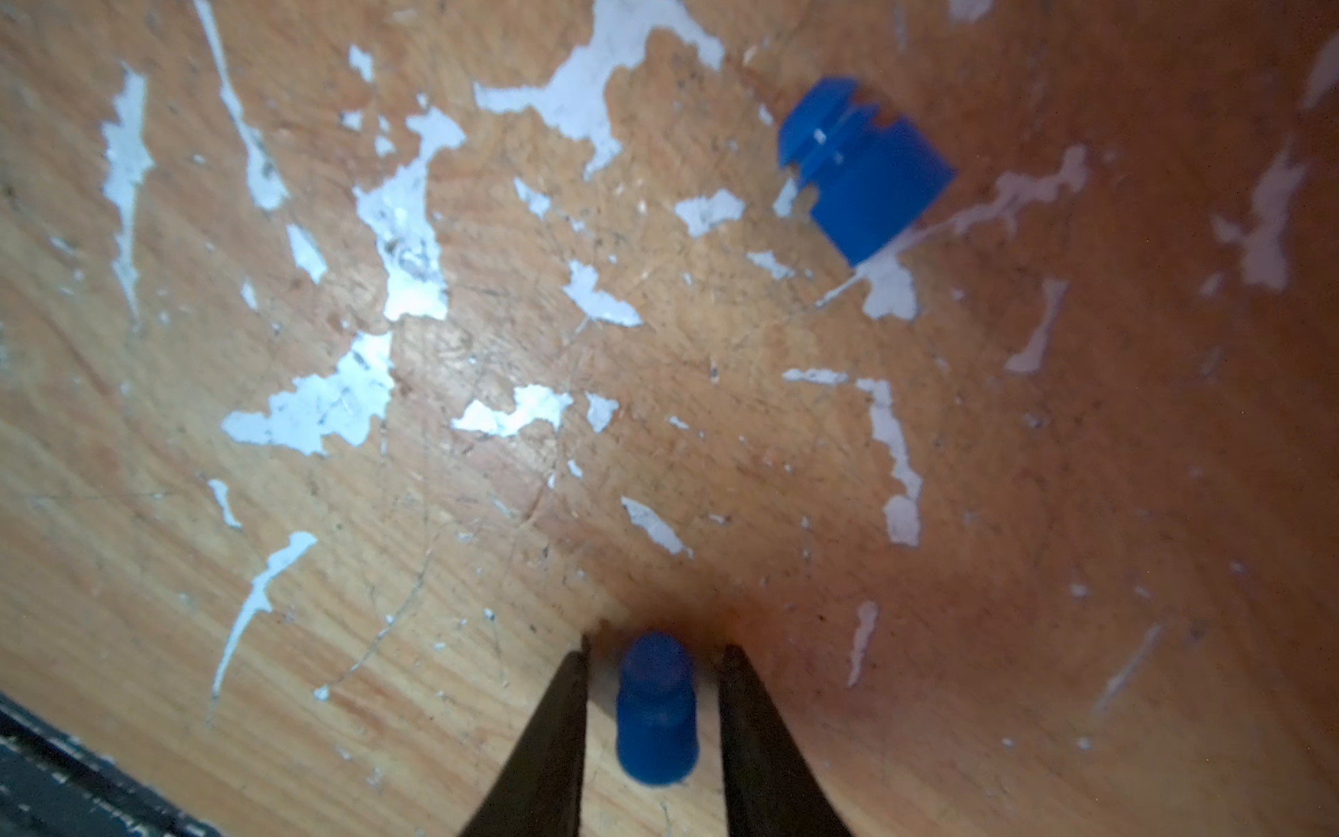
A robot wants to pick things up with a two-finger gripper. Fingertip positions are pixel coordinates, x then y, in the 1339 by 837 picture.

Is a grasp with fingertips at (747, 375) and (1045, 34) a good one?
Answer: Yes

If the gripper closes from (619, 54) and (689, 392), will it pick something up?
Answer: No

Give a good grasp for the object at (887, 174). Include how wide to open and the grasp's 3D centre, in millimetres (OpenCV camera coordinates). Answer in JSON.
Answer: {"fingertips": [[746, 282], [937, 49]], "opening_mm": 38, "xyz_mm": [27, -32, 69]}

